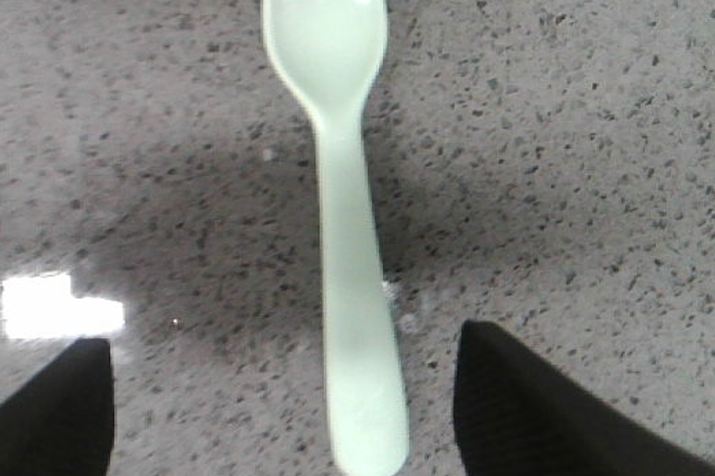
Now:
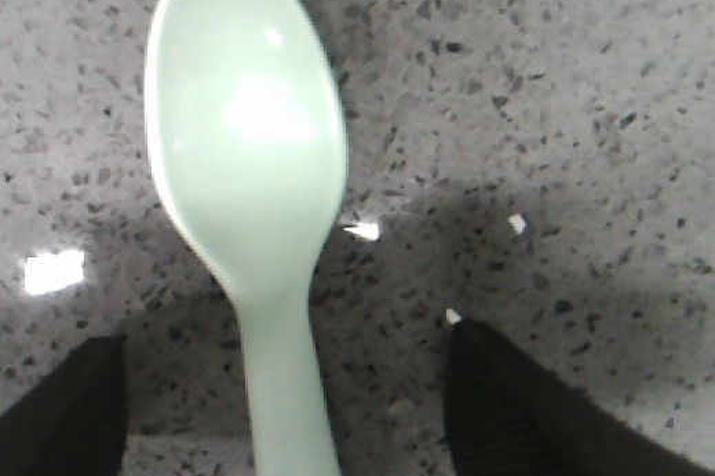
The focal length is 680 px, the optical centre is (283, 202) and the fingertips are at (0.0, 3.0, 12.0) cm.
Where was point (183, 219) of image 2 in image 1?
[282, 64]
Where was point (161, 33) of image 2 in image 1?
out of view
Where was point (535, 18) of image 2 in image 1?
out of view
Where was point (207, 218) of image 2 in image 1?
[298, 65]
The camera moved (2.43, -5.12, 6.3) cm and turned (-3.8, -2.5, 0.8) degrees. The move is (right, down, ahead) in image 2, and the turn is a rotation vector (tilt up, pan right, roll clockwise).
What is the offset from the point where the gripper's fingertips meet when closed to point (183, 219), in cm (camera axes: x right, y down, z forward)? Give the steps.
Same point in image 1: (282, 64)
Lens distortion: small
With the camera's turn undone = (282, 64) rotated by (3.8, 2.5, -0.8) degrees = (310, 16)
Parallax in y = 16 - 219 = -203 px
Pixels from centre = 16 - 202 = -186 px
Depth = (focal length * move down - pixels from centre * move ahead) / parallax = (680 * (-5.12) - (-186) * 6.3) / (-203) = (-3481.6 - (-1171.8)) / (-203) = -2309.8 / (-203) = 11.4 cm
Right of the camera = (x - centre x) * depth / focal length = (183 - 283) * 11.4 / 680 = -1.7 cm
Down from the camera = (y - centre y) * depth / focal length = (219 - 202) * 11.4 / 680 = 0.3 cm
From the fingertips = (right, down, depth) - fingertips = (-1.7, 0.3, 11.4) - (0.0, 3.0, 12.0) = (-1.7, -2.7, -0.6) cm
Is that point where the fingertips would close? no
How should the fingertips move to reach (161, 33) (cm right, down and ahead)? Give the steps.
Same point in image 1: out of view, so can't triangulate
Estimated depth ≈ 11.0 cm
Right of the camera = (x - centre x) * depth / focal length = (161 - 283) * 11.0 / 680 = -2.0 cm
Down from the camera = (y - centre y) * depth / focal length = (33 - 202) * 11.0 / 680 = -2.7 cm
From the fingertips = (right, down, depth) - fingertips = (-2.0, -2.7, 11.0) - (0.0, 3.0, 12.0) = (-2.0, -5.7, -1.0) cm
Is that point where the fingertips would close? no
